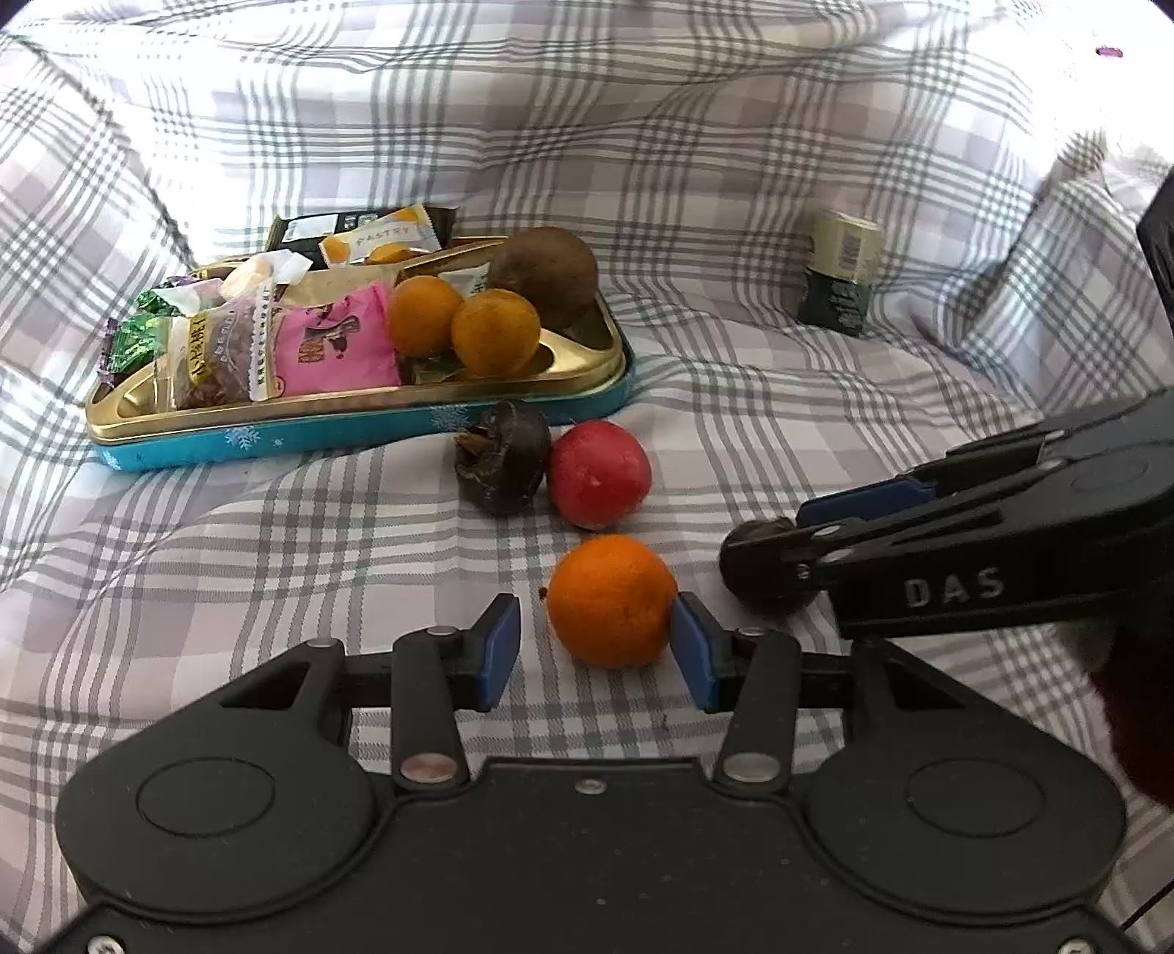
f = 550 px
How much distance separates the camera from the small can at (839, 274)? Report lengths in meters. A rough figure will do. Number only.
0.36
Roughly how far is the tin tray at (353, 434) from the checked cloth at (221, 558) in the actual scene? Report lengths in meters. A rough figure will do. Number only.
0.08
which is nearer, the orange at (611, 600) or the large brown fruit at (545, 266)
orange
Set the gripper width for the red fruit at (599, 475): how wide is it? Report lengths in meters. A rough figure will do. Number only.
0.04
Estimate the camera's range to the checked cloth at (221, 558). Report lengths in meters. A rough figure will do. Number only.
0.18
